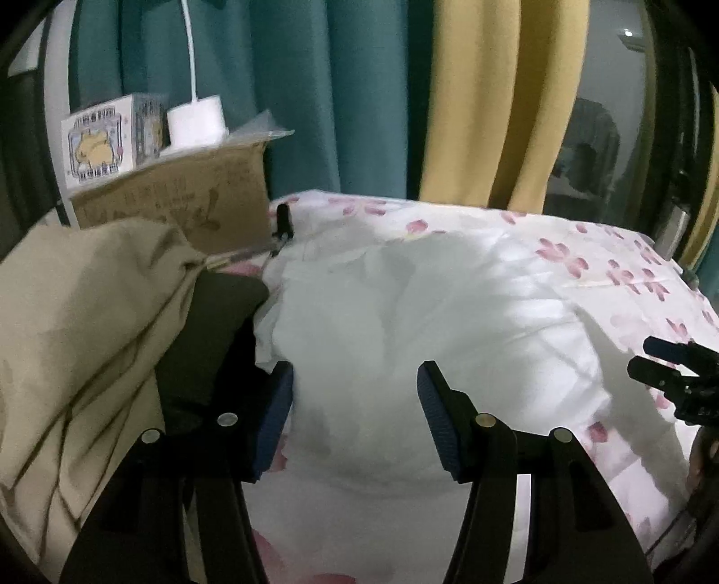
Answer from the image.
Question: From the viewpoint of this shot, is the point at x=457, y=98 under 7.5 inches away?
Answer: no

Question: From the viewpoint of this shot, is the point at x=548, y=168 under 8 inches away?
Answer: no

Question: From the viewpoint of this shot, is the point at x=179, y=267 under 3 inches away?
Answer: no

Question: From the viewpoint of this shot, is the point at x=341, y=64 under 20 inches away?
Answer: yes

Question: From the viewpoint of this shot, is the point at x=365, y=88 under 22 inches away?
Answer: yes

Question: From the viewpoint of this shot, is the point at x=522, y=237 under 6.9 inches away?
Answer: no

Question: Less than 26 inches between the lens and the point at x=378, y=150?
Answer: yes

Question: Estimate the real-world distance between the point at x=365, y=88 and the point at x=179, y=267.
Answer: 12.7 inches

